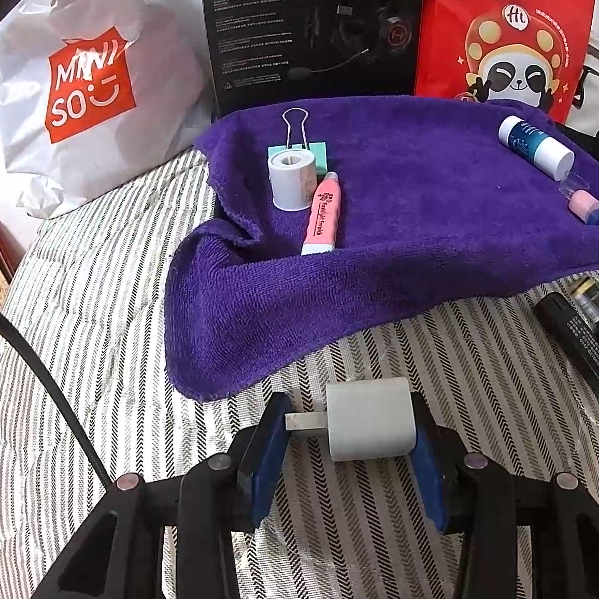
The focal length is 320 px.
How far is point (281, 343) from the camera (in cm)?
13.1
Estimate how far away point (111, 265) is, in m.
0.173
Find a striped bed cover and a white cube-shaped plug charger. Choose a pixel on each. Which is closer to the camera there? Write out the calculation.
Striped bed cover: pixel (90, 323), depth ≈ 14.8 cm
White cube-shaped plug charger: pixel (369, 418), depth ≈ 9.8 cm
Compare the depths: 9.8 < 14.8
Closer: white cube-shaped plug charger
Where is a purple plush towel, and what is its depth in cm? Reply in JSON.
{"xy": [427, 250], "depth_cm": 12.5}
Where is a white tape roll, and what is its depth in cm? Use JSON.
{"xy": [290, 176], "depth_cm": 16.7}
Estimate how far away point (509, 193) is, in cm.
20.9
